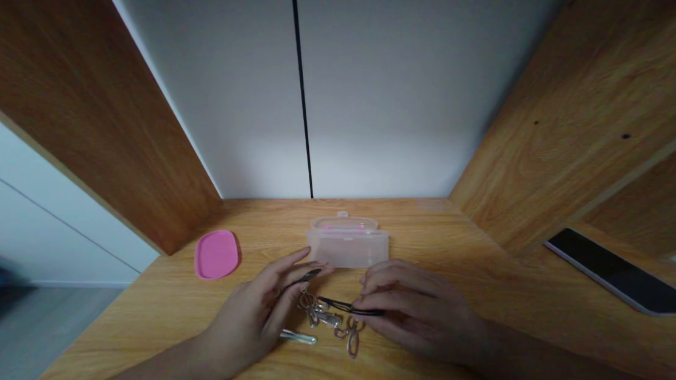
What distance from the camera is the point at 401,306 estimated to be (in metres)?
0.169

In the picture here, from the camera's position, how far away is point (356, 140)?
40.8cm

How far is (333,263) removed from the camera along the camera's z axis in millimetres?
303

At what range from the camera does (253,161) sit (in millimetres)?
420

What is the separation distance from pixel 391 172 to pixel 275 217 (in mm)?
294

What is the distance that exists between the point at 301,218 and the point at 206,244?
0.184 m

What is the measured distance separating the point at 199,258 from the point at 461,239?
45.7cm

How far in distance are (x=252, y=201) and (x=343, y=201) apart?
0.742ft

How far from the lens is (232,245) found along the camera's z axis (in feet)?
1.042

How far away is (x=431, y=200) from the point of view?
1.555 ft

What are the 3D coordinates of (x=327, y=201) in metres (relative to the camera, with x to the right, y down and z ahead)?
(-0.025, 0.039, 0.462)

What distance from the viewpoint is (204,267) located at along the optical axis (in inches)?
11.06

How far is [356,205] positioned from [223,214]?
30.6 centimetres

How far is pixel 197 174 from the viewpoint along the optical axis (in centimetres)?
36.5

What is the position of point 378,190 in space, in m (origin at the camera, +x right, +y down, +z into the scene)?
(0.098, 0.002, 0.476)

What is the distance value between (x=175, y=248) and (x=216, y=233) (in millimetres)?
72

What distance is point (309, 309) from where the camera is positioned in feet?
0.765

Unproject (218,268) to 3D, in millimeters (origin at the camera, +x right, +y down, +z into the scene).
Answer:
(-187, 162, 281)
